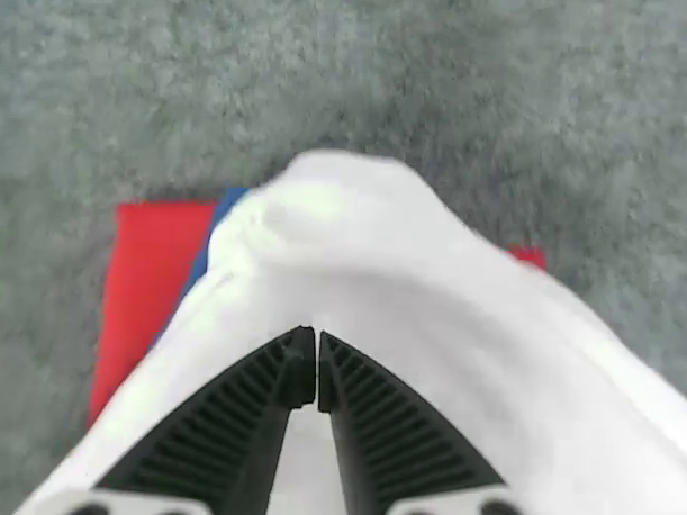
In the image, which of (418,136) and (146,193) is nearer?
(146,193)

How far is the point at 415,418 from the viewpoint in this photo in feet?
0.319

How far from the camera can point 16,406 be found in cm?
17.5

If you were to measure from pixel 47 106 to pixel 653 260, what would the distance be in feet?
0.832

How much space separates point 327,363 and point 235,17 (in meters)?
0.139

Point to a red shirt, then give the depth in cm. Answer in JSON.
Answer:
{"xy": [150, 282], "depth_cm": 16.1}

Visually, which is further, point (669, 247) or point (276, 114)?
point (669, 247)

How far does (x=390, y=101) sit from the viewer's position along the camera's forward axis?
0.663ft

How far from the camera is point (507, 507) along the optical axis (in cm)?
7.5

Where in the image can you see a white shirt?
(351, 249)

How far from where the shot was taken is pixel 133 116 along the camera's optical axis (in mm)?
181

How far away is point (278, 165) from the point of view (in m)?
0.193

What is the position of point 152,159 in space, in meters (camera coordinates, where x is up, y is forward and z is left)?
(0.035, 0.183, 0.068)

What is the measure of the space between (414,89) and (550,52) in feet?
0.212

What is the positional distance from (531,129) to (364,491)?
180 millimetres

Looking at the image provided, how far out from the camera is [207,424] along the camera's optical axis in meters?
0.094

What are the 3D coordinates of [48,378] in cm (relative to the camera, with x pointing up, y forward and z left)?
(-4.2, 17.7, 10.2)

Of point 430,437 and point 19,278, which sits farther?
point 19,278

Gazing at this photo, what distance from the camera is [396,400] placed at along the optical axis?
0.337 feet
